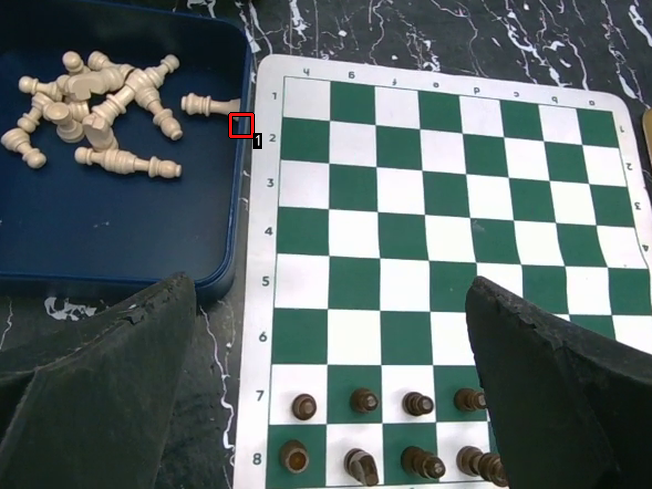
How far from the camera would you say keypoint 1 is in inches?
11.8 inches
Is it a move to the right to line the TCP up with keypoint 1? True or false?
False
